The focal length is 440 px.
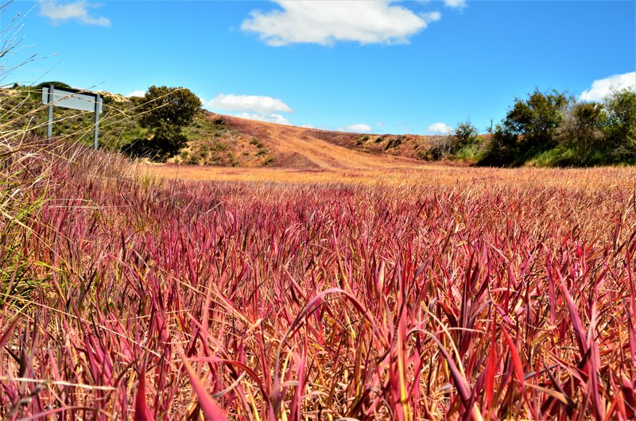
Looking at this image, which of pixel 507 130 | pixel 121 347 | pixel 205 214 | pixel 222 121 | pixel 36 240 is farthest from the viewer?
pixel 222 121

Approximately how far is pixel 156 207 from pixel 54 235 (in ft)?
4.63

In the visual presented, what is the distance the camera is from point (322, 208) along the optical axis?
11.9ft

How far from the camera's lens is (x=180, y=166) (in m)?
33.1

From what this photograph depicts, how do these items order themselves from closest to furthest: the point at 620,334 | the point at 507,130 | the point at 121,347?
1. the point at 620,334
2. the point at 121,347
3. the point at 507,130

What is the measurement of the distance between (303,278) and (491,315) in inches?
26.3

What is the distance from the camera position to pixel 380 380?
3.15 feet

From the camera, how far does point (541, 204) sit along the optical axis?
3.89 m

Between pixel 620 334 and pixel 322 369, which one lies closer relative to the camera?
pixel 620 334

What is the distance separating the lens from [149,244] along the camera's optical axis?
210 centimetres

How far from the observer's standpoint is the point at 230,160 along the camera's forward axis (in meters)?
37.6

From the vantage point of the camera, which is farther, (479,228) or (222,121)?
(222,121)

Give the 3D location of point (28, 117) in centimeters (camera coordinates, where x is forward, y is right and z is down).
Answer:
(222, -147, -47)

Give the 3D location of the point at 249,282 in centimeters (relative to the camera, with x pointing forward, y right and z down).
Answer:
(167, -26, 27)

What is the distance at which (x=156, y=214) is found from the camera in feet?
11.0

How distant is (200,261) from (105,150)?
23.9 feet

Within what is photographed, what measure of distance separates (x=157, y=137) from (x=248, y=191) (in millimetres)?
34774

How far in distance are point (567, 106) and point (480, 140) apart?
750 centimetres

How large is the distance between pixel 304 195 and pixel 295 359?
14.0 ft

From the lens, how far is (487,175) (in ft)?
35.2

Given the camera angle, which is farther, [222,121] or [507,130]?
[222,121]

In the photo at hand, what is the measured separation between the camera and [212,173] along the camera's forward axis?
22.6 metres

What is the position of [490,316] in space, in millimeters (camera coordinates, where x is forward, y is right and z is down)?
(1319, 521, 320)
